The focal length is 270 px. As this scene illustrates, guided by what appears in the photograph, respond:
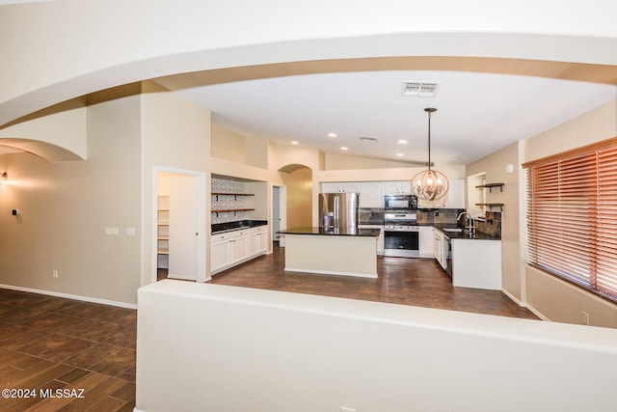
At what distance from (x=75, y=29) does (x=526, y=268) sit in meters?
5.17

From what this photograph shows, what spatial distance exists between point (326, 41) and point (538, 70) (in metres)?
1.64

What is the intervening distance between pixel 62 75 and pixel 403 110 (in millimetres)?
3025

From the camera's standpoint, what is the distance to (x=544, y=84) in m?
2.08

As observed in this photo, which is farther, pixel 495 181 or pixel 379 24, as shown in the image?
pixel 495 181

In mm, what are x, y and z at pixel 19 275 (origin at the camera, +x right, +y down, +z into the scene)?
(-4757, 1144, 4492)

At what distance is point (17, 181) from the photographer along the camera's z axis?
4531 millimetres

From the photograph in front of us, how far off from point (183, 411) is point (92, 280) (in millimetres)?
3282

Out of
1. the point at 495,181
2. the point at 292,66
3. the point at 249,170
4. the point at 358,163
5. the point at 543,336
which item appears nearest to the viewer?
the point at 543,336

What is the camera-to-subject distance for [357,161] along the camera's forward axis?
8039 mm

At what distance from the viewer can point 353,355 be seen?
4.34ft

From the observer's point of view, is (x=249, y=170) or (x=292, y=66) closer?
(x=292, y=66)

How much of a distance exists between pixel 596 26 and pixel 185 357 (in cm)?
254

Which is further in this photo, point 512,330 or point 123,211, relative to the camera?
point 123,211

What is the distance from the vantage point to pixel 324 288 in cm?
455

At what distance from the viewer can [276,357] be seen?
4.77ft

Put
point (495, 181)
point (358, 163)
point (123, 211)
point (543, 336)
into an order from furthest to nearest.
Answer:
point (358, 163)
point (495, 181)
point (123, 211)
point (543, 336)

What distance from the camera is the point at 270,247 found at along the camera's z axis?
309 inches

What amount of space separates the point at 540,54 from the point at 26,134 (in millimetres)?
4974

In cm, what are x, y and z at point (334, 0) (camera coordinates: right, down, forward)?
(12, -94, 125)

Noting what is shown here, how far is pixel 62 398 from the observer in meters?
2.02

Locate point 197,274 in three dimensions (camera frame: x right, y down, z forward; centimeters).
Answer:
(-198, 122, 486)

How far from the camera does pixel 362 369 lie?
1.32m
